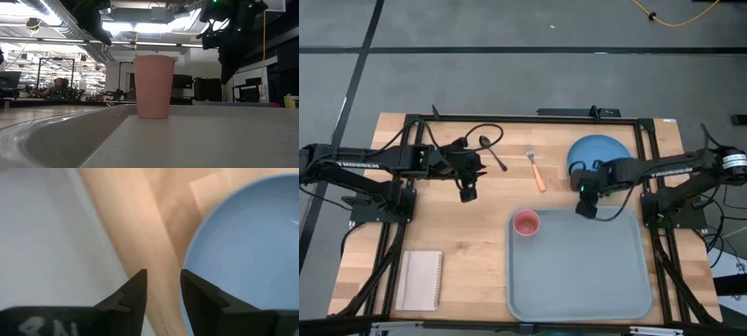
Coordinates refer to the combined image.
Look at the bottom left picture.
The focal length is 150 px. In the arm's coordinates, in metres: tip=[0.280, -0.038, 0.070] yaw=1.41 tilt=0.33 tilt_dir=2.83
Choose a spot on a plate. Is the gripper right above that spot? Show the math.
Plate: at (243, 256)
Going straight down, the gripper lands at: (154, 263)
Gap right in the image ~ 0.111 m
Gap up in the image ~ 0.010 m
Image right, in the arm's axes = (cos(yaw), sin(yaw)) = (cos(1.41), sin(1.41)) = (0.160, 0.987)
Image up, in the arm's axes = (-sin(yaw), cos(yaw)) = (-0.987, 0.160)
Move = gap right * image right + gap up * image up = 0.111 * (0.160, 0.987) + 0.010 * (-0.987, 0.160) = (0.008, 0.111) m
New position = tip + move = (0.280, -0.038) + (0.008, 0.111) = (0.288, 0.073) m
Length of the move = sqrt(0.008**2 + 0.111**2) = 0.111 m
Lined up (within 0.02 m)? 0.111 >= 0.02, so no
